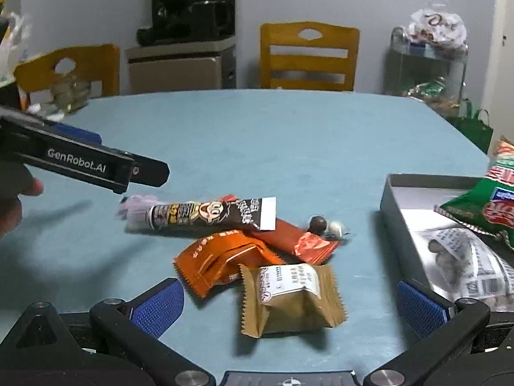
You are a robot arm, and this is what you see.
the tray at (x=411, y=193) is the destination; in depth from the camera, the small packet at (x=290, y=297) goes farther
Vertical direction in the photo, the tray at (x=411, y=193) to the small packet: down.
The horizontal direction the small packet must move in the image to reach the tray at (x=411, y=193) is right.
